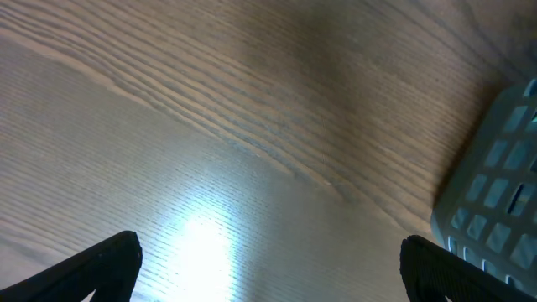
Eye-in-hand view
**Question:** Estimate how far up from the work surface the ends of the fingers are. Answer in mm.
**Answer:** 194

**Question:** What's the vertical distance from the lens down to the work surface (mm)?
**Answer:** 285

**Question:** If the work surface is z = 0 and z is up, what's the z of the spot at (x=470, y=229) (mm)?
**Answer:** 68

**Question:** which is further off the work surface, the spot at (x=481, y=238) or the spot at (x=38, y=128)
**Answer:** spot at (x=481, y=238)

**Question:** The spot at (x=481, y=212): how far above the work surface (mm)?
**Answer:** 70

